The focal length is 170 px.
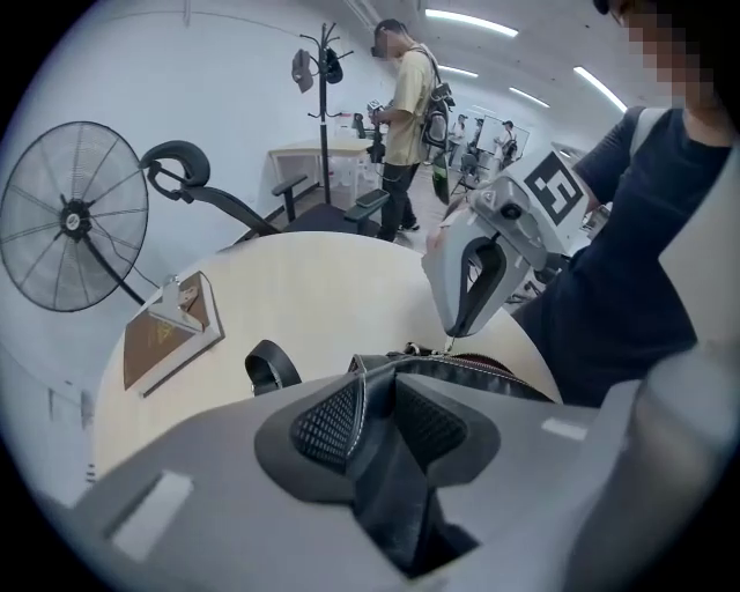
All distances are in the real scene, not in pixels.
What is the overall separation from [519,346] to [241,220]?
0.673 metres

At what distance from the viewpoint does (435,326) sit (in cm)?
29.1

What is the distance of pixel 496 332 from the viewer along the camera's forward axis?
29.0 cm

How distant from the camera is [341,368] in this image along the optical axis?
236 millimetres

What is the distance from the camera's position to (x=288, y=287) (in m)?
0.317

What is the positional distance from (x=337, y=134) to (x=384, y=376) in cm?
331.2

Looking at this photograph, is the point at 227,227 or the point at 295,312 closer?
the point at 295,312

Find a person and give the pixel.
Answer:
(408, 116)

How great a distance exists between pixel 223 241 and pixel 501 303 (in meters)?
1.848

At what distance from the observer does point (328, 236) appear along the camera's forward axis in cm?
42.3

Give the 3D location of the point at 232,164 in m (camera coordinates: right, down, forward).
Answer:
(-1.146, -1.041, 1.005)

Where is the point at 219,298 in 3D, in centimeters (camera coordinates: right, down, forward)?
(-31.0, 1.5, 28.4)

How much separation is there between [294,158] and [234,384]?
2246mm

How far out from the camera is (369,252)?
1.293 feet

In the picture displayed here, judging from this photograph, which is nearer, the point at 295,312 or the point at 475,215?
the point at 475,215

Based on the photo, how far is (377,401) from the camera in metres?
0.102

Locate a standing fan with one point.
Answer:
(73, 219)

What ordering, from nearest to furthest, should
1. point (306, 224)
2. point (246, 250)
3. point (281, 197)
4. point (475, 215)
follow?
1. point (475, 215)
2. point (246, 250)
3. point (306, 224)
4. point (281, 197)

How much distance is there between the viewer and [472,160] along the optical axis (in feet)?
6.689
